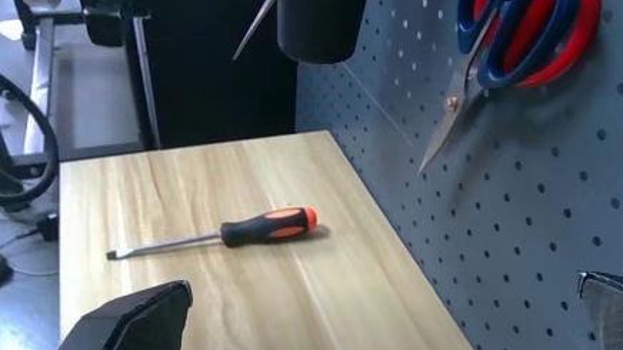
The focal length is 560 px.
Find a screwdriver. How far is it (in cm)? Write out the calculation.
Pixel: (277, 226)
Edges: (108, 259), (316, 218)
Apparent span = √((316 − 108)² + (259 − 218)²) = 212 px
Actual span ≈ 18.3 cm
Distance = focal length × actual span / apparent span = 560 × 18.3 / 212 = 48.3 cm
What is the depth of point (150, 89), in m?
0.859
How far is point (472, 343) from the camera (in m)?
0.429
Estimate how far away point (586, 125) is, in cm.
27.8
